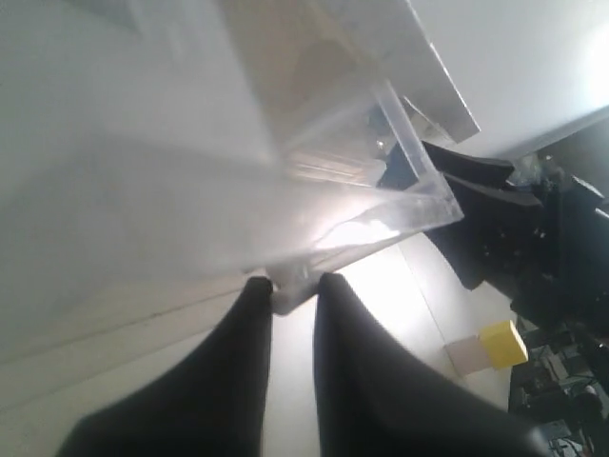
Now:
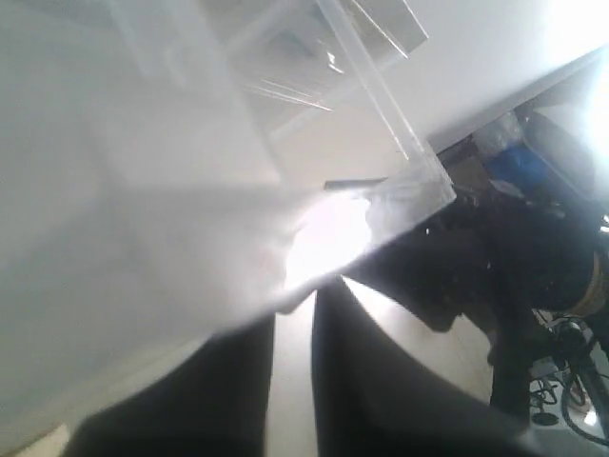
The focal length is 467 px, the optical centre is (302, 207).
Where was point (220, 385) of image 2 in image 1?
on the gripper
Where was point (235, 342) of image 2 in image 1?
on the gripper
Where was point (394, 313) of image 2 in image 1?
hidden
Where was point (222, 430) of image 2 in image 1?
on the gripper
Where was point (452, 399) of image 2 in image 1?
on the gripper
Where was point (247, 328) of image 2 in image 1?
on the gripper
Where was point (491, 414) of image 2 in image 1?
on the gripper
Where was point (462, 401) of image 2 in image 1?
on the gripper
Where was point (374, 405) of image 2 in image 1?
on the gripper
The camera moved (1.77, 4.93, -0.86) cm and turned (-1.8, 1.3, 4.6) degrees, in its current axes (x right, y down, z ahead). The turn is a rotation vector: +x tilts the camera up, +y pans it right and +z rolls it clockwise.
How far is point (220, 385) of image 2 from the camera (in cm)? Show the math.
In image 1: it moves with the camera, so can't triangulate
Depth by eye ≈ 6.8 cm
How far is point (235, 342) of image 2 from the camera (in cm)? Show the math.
In image 1: it moves with the camera, so can't triangulate
Depth by eye ≈ 8.3 cm
